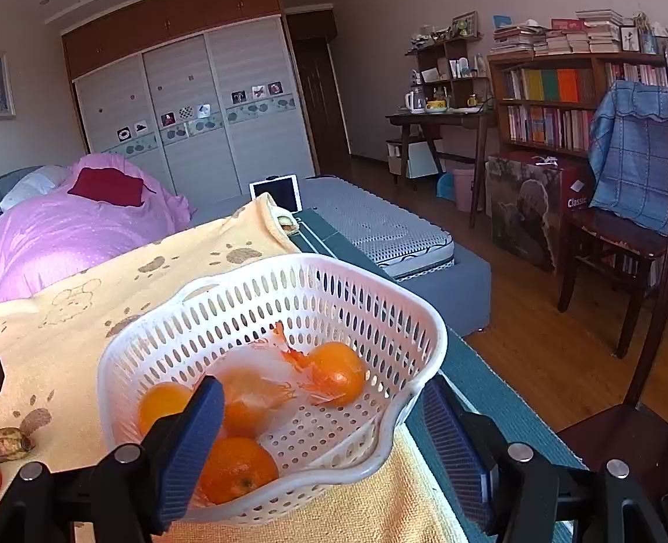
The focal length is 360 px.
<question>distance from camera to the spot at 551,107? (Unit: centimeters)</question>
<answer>approx. 160 centimetres</answer>
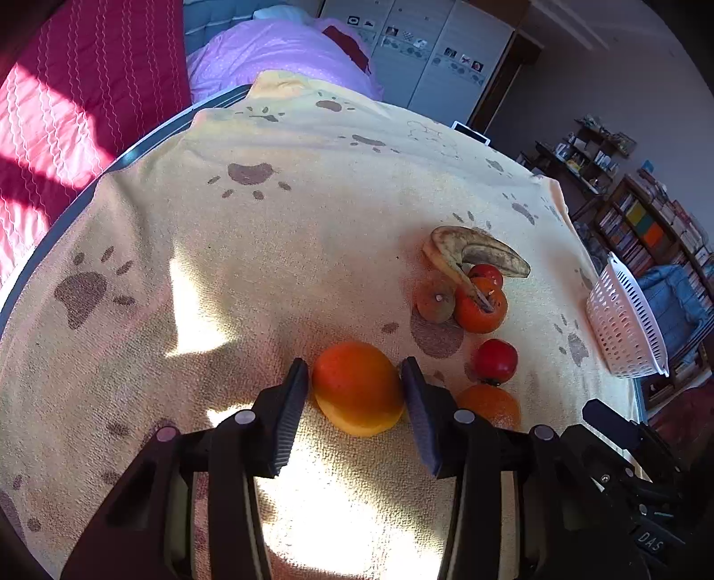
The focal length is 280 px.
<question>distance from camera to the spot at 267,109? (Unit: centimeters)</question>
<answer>approx. 30 centimetres</answer>
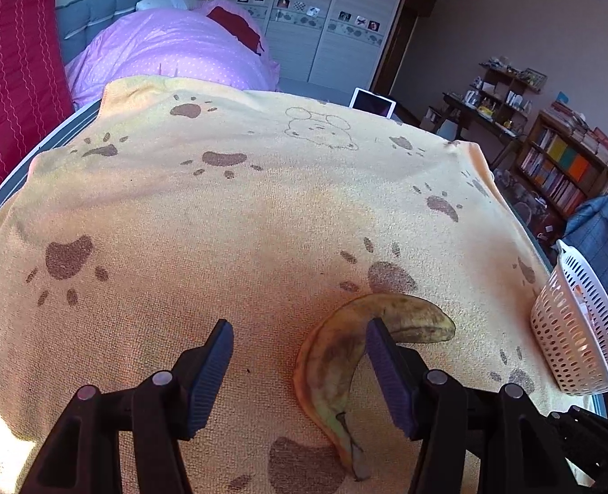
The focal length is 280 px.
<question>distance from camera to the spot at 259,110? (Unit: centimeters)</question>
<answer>approx. 35 centimetres</answer>
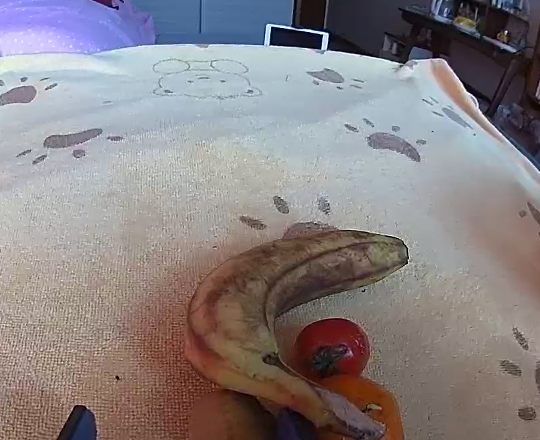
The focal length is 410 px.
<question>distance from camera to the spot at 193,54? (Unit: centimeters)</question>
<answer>approx. 43 centimetres</answer>
